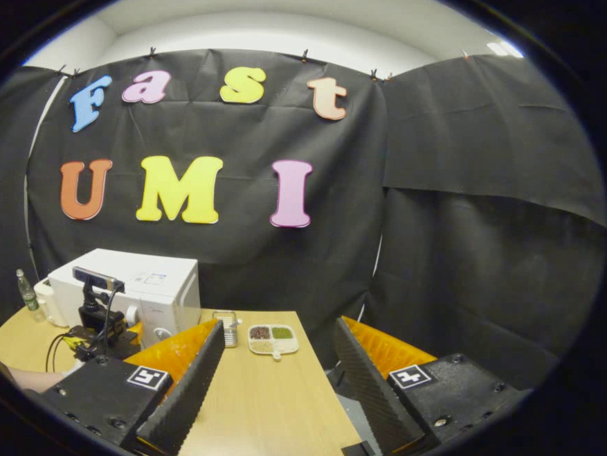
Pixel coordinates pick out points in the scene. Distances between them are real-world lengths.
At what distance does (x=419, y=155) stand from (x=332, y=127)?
1.356 feet

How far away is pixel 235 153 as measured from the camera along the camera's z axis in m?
0.840

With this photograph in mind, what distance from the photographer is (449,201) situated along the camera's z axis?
26.76 inches

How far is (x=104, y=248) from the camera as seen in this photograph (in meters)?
0.675

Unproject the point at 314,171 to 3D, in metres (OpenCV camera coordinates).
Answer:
(0.052, -0.269, 0.912)

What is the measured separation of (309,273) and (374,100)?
1.053 metres

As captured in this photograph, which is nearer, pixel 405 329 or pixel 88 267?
pixel 88 267

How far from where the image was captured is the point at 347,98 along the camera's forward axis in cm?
92.9

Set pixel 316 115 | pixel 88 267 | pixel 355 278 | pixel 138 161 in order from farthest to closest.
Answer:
pixel 355 278 > pixel 316 115 > pixel 138 161 > pixel 88 267

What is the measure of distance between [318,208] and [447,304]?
690 mm

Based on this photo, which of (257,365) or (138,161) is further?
(138,161)

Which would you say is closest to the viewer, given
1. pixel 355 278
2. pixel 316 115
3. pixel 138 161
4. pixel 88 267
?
pixel 88 267

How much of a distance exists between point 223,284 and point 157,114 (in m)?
0.915

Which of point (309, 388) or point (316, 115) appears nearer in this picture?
point (309, 388)

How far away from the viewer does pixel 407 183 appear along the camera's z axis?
2.857 feet

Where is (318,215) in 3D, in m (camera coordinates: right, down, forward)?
(0.063, -0.059, 0.949)

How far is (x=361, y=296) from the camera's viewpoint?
3.500 feet

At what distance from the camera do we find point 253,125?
843 mm

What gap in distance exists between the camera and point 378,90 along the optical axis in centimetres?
94.3

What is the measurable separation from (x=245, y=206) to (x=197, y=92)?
655 millimetres

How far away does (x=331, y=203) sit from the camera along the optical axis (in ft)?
3.152

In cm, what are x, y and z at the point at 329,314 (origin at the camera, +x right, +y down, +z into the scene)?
(14.4, 48.8, 103.3)

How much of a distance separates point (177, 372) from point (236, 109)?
1.016m
